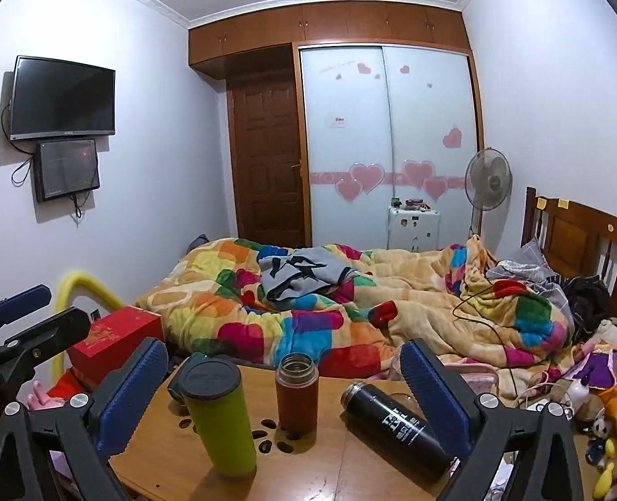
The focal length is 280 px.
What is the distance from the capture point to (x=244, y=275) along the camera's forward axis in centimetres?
120.6

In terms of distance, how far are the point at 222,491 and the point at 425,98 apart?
2.563m

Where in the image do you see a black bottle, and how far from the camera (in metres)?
[396, 428], 0.309 metres

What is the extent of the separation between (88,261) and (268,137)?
2.243m

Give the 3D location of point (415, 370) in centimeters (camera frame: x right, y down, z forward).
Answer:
(4.5, 4.9, 10.2)

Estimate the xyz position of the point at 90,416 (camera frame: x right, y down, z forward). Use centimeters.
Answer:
(-6.5, 5.1, 5.4)

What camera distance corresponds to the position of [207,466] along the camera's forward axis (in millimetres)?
289

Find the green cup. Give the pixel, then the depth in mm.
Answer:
(220, 419), 231 mm

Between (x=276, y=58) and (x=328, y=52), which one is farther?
(x=276, y=58)

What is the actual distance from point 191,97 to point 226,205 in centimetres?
132.9

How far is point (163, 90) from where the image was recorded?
178.2 cm

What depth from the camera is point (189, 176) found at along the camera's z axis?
2.302 metres

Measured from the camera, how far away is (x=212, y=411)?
226 mm

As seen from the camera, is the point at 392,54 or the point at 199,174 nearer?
the point at 392,54

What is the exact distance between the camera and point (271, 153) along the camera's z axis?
290.3cm

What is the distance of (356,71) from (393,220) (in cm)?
130.7

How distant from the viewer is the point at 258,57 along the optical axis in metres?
2.169

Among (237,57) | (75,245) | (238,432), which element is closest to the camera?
(238,432)

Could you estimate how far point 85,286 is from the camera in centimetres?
116.0

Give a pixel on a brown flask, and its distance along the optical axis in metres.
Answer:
(297,397), 0.339 metres
